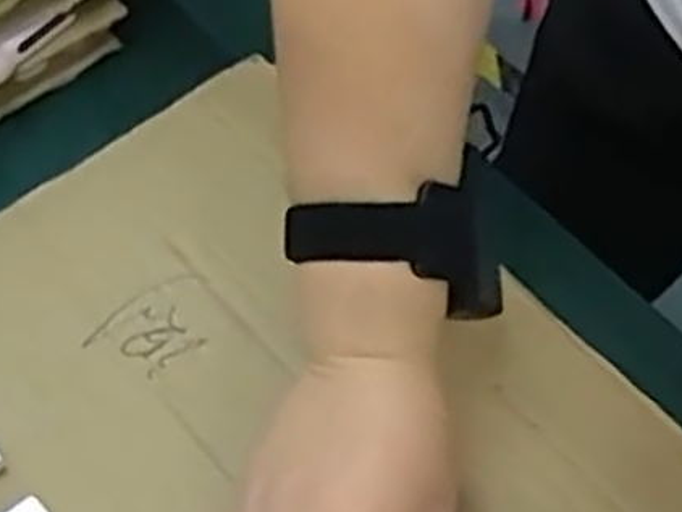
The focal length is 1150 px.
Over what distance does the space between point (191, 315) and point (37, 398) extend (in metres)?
0.078

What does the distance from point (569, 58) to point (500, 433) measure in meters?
0.233

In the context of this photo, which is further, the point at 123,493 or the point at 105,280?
the point at 105,280

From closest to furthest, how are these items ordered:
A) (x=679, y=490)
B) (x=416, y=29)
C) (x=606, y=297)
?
1. (x=416, y=29)
2. (x=679, y=490)
3. (x=606, y=297)

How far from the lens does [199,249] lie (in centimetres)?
54.6

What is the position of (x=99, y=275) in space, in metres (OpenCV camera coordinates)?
(-0.114, 0.010, 0.543)

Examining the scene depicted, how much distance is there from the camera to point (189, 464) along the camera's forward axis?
0.487 m

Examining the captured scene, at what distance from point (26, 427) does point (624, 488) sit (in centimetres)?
25.9

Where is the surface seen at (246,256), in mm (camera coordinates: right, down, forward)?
(-44, 1, 542)

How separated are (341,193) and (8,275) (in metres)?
0.206

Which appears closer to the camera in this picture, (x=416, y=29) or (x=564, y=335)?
(x=416, y=29)

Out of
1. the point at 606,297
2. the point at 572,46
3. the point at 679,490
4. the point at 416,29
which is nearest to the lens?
the point at 416,29

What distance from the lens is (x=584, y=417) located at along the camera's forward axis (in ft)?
1.636

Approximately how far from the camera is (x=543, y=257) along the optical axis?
0.535m

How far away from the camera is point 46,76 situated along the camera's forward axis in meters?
0.601

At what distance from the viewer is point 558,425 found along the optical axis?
1.632ft

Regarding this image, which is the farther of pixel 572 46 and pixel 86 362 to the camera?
pixel 572 46

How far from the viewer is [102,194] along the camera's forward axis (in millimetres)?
571

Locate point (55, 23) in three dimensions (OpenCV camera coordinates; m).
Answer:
(-0.144, -0.116, 0.592)

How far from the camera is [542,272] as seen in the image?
53.5cm

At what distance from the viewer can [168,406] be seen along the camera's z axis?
0.506 m

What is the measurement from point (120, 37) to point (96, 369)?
0.631 ft

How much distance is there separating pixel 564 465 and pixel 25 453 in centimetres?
23.2
